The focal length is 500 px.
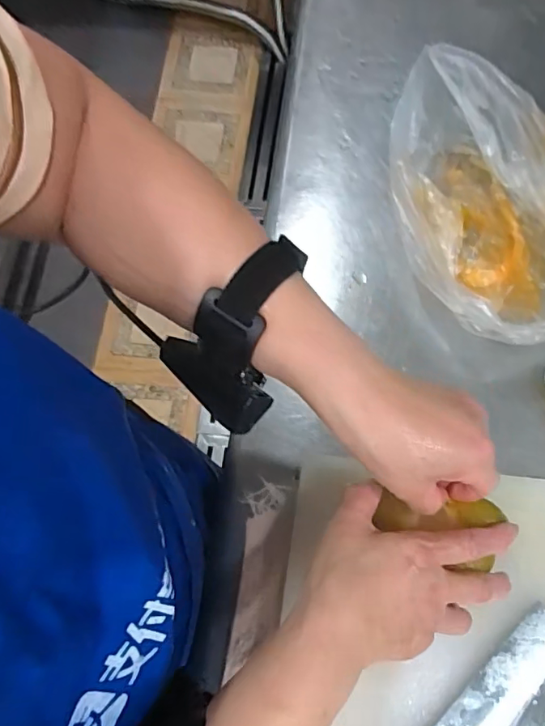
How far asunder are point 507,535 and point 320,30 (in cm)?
61.4

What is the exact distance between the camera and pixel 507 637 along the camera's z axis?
31.6 centimetres

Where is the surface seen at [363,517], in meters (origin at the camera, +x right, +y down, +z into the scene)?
(0.060, 0.100, 0.296)

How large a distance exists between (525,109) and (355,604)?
1.423 feet

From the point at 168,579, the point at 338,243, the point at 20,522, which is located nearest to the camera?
the point at 20,522

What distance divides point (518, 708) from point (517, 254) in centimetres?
39.5

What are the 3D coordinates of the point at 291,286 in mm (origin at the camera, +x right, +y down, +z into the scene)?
(16, -36, 286)

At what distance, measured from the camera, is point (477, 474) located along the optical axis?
0.872ft

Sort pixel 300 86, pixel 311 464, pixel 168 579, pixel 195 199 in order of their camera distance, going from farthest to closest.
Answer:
pixel 300 86 → pixel 311 464 → pixel 195 199 → pixel 168 579

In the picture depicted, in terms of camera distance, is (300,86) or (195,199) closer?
(195,199)

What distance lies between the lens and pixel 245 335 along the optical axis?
0.934ft

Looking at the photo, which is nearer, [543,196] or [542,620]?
[542,620]

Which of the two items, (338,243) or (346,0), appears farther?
(346,0)

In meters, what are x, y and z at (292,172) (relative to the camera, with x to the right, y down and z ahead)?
(0.034, -0.186, 0.576)

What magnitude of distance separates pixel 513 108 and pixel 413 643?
448mm

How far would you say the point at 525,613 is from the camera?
1.050 ft

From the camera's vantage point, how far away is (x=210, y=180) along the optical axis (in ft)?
1.013

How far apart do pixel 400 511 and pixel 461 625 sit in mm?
87

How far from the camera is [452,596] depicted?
277 mm

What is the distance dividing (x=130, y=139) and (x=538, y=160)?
334 mm

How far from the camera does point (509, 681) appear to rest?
0.991 ft

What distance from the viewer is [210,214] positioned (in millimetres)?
301

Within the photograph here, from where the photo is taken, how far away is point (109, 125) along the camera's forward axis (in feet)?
0.960
